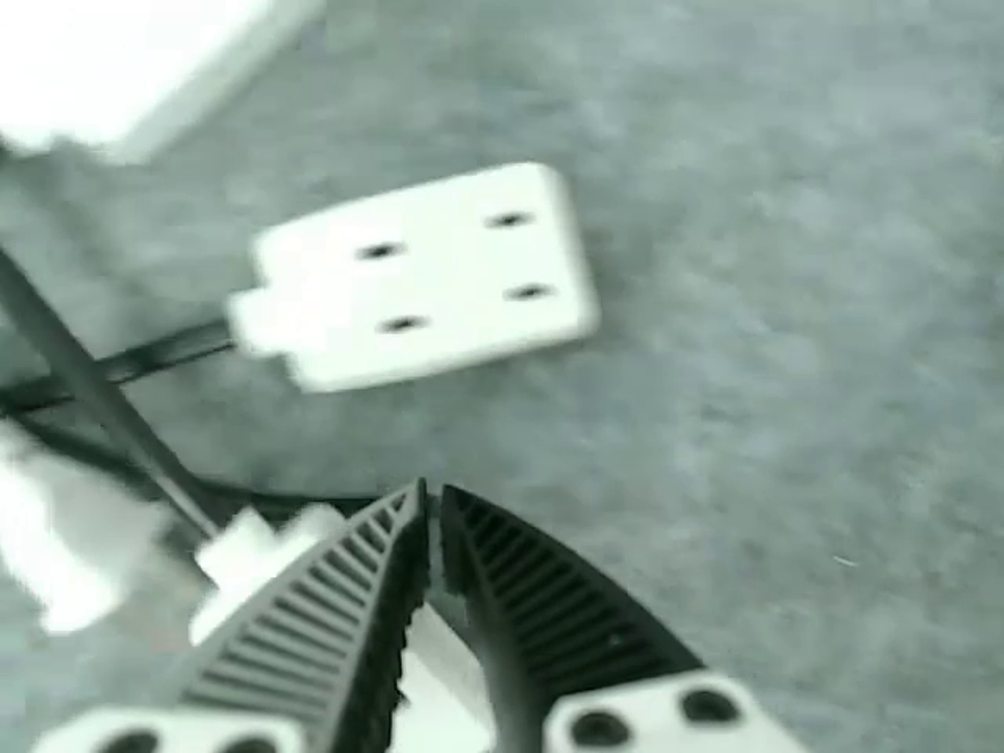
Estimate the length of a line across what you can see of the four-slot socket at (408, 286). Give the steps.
Actual size ≈ 3.1 cm
Opposite edges: (385, 193), (430, 376)
Size in the image = √((430 - 385)² + (376 - 193)²) = 188 px
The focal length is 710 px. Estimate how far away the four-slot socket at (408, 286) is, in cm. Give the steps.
Distance = focal length × actual size / size in the image = 710 × 3.1 / 188 = 11.7 cm
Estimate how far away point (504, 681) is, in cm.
8.8
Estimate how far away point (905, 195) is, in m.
0.151
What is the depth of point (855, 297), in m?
0.150
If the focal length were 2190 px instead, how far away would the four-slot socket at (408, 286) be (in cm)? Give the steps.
Distance = focal length × actual size / size in the image = 2190 × 3.1 / 188 = 36.1 cm
